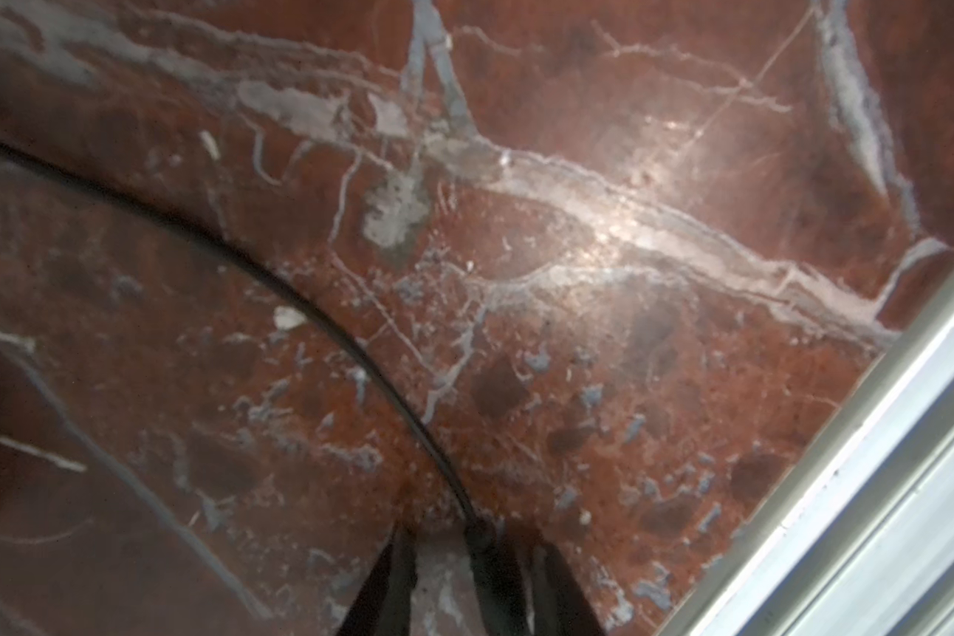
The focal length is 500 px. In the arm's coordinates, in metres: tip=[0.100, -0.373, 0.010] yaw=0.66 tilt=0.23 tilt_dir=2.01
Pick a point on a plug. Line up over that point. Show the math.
Plug: at (498, 604)
Going straight down, the gripper lands at: (465, 572)
Error right in the picture ≈ 0.006 m
Error up in the picture ≈ -0.006 m
Picture right, in the arm's axes = (cos(yaw), sin(yaw)) = (cos(0.66), sin(0.66)) = (0.790, 0.613)
Picture up, in the arm's axes = (-sin(yaw), cos(yaw)) = (-0.613, 0.790)
Move = error right · picture right + error up · picture up = 0.006 · (0.790, 0.613) + (-0.006) · (-0.613, 0.790) = (0.008, -0.001) m
Target = tip + move = (0.100, -0.373) + (0.008, -0.001) = (0.108, -0.374) m
Distance to move = √(0.008² + (-0.001)²) = 0.008 m
Lined up to begin with (within 0.02 m)? 0.008 < 0.02, so yes
